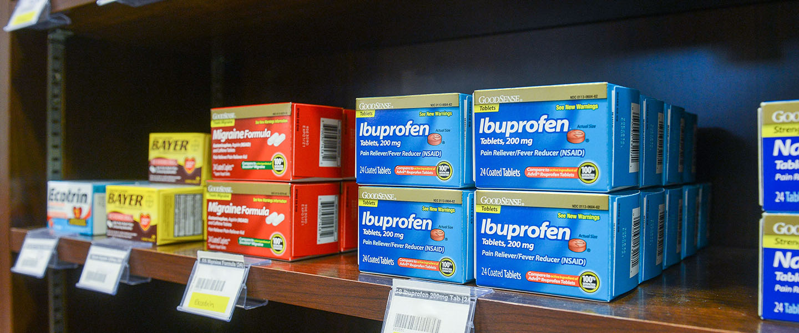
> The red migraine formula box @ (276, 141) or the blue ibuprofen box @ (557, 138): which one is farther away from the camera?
The red migraine formula box, by depth.
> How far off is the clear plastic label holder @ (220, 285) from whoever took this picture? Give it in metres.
I'd say 0.489 metres.
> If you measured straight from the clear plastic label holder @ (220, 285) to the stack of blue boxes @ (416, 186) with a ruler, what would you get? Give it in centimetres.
Around 14.9 centimetres, point to point.
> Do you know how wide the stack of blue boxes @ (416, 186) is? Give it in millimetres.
Approximately 67 millimetres.
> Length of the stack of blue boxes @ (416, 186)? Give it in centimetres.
My estimate is 10.6 centimetres.
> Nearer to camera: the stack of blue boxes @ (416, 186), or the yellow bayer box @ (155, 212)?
That's the stack of blue boxes.
